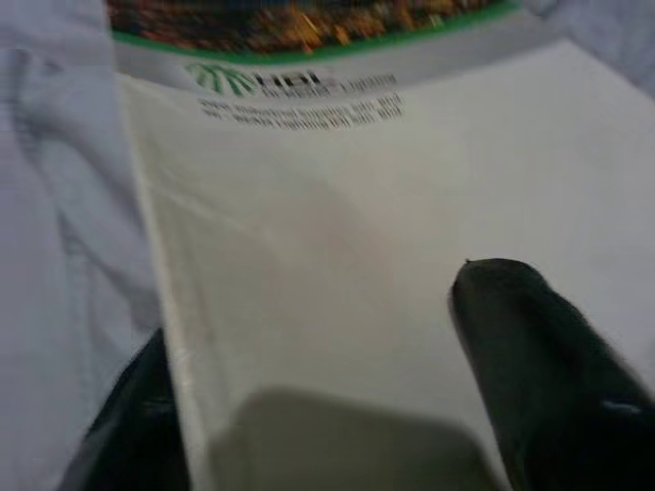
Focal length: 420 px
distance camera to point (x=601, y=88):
6 inches.
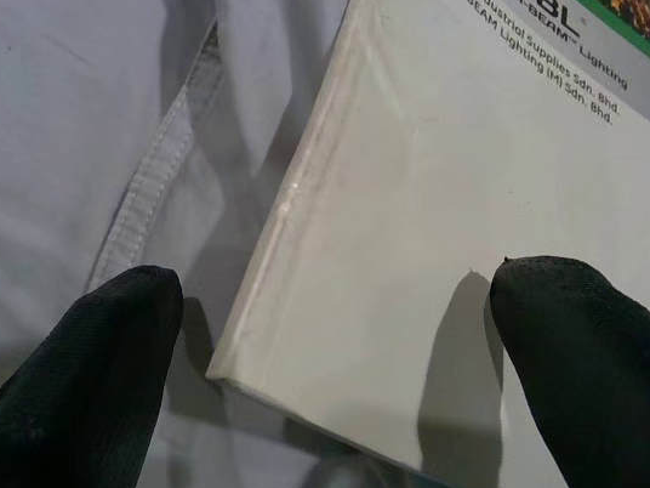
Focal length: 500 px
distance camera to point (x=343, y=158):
4 inches.
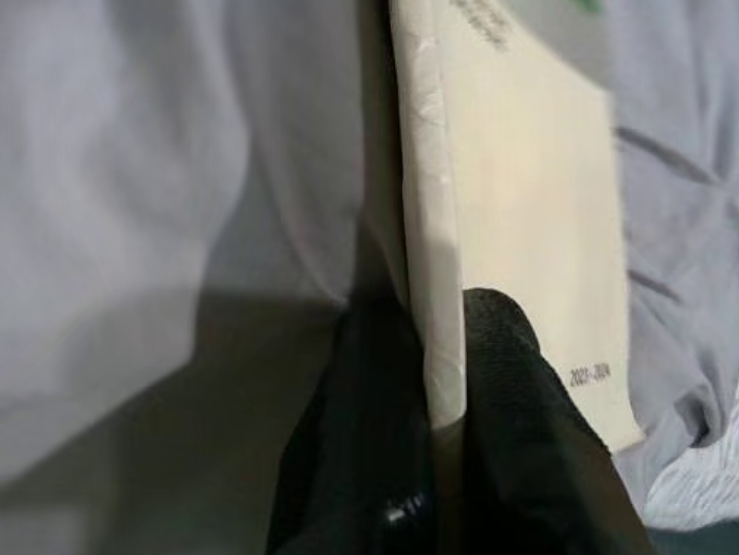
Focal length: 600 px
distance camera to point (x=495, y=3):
5 inches.
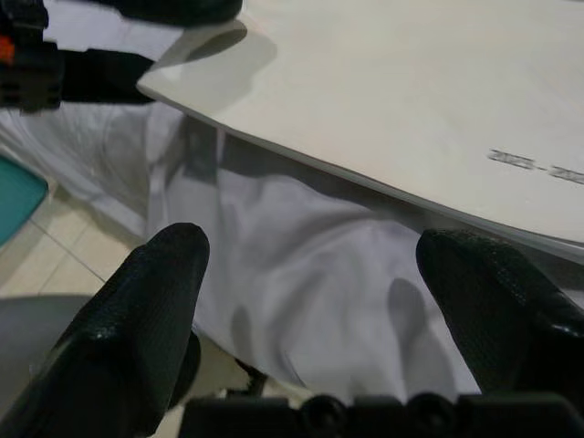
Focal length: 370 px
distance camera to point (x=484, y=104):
6 inches.
